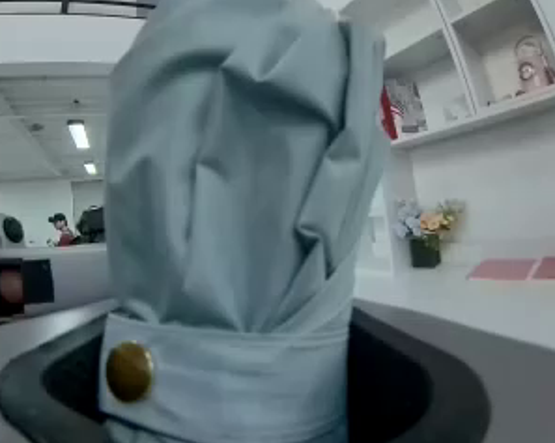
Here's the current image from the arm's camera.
As far as I can tell, the spot at (391, 202) is 1.100 m from the camera.
As far as I can tell, the spot at (62, 17) is 1.431 m from the camera.
As far as I can tell, the spot at (36, 113) is 2.453 m from the camera.
As far as I can tell, the spot at (161, 372) is 0.076 m from the camera.
